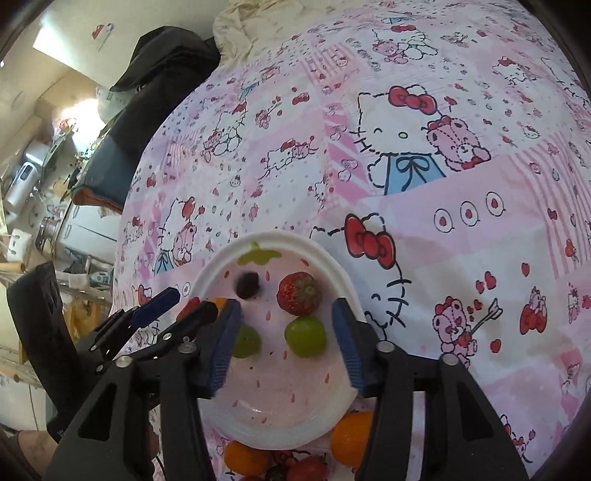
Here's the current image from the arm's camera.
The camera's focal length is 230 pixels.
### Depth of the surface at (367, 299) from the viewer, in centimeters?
15.3

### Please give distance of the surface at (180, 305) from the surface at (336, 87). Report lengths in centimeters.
34.5

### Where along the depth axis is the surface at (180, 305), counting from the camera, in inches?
10.4

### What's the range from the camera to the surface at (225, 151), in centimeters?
32.5

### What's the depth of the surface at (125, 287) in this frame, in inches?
13.4

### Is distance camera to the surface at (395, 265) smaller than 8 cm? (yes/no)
no

